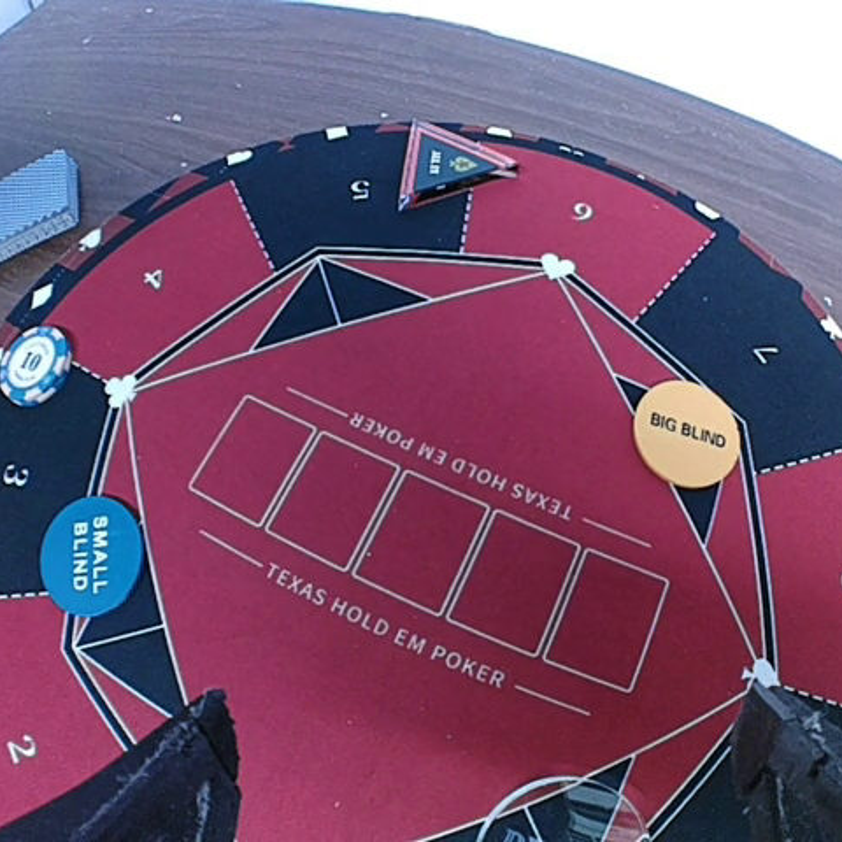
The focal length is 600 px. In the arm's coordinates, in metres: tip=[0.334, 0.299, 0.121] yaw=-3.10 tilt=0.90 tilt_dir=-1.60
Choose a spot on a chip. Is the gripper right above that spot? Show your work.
Chip: pixel (35, 367)
Spot straight below the gripper: (468, 722)
Error right in the picture ≈ -0.202 m
Error up in the picture ≈ 0.132 m
Picture right, in the arm's axes = (cos(yaw), sin(yaw)) = (cos(-3.10), sin(-3.10)) = (-0.999, -0.042)
Picture up, in the arm's axes = (-sin(yaw), cos(yaw)) = (0.042, -0.999)
Move = error right × picture right + error up × picture up = -0.202 × (-0.999, -0.042) + 0.132 × (0.042, -0.999) = (0.207, -0.123) m
New position = tip + move = (0.334, 0.299) + (0.207, -0.123) = (0.541, 0.176) m
Distance to move = √(0.207² + (-0.123)²) = 0.241 m
Lined up (within 0.02 m)? 0.241 ≥ 0.02, so no
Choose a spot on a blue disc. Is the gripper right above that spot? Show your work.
Blue disc: pixel (93, 542)
Spot straight below the gripper: (468, 722)
Error right in the picture ≈ -0.147 m
Error up in the picture ≈ 0.055 m
Picture right, in the arm's axes = (cos(yaw), sin(yaw)) = (cos(-3.10), sin(-3.10)) = (-0.999, -0.042)
Picture up, in the arm's axes = (-sin(yaw), cos(yaw)) = (0.042, -0.999)
Move = error right × picture right + error up × picture up = -0.147 × (-0.999, -0.042) + 0.055 × (0.042, -0.999) = (0.149, -0.049) m
New position = tip + move = (0.334, 0.299) + (0.149, -0.049) = (0.483, 0.250) m
Distance to move = √(0.149² + (-0.049)²) = 0.157 m
Lined up (within 0.02 m)? 0.157 ≥ 0.02, so no
